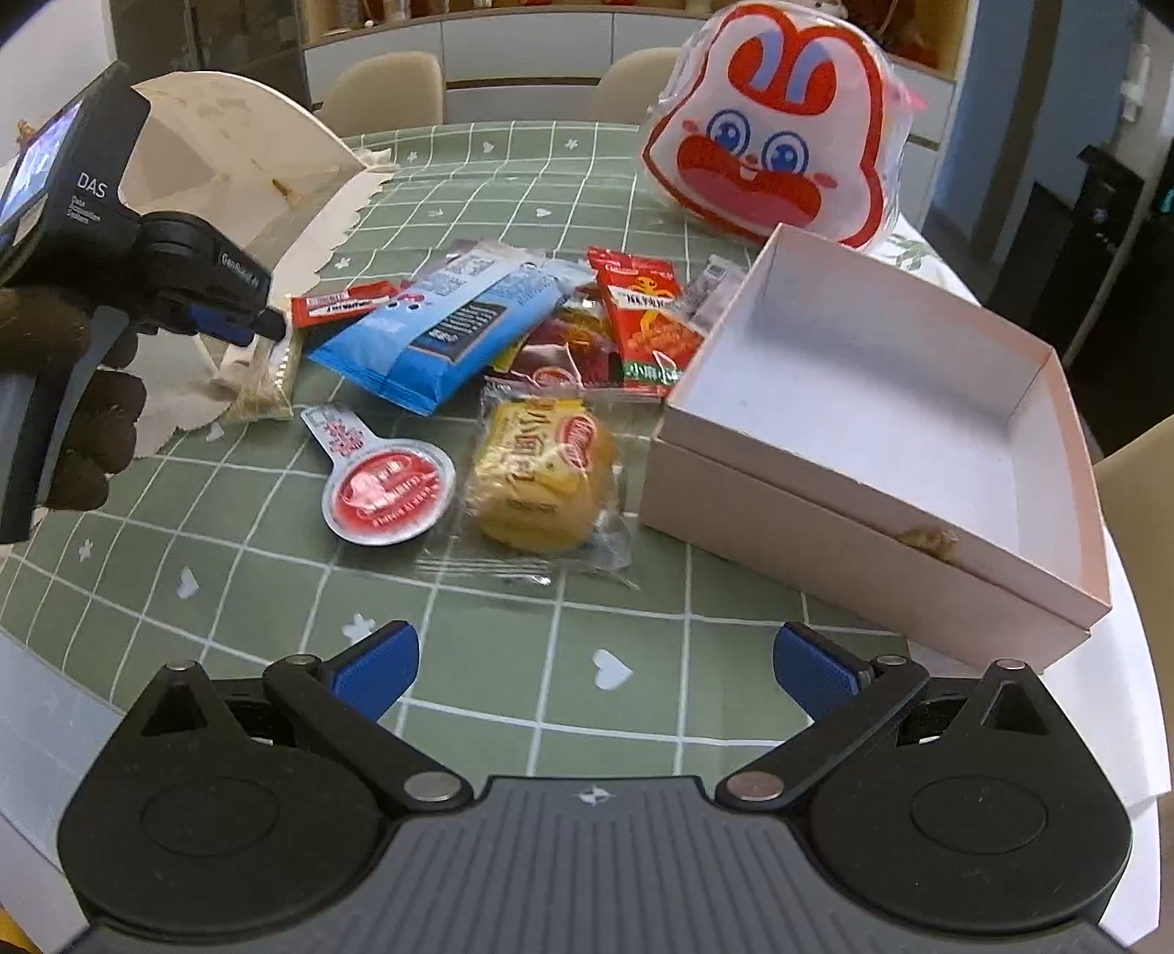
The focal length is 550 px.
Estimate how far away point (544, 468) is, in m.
0.208
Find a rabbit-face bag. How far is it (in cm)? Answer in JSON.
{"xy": [778, 140], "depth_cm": 32.5}
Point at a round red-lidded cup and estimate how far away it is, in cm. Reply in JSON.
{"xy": [386, 492], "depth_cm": 22.5}
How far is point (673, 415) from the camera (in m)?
0.183
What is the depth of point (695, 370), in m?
0.199
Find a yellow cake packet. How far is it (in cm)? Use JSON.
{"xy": [544, 478], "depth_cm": 20.6}
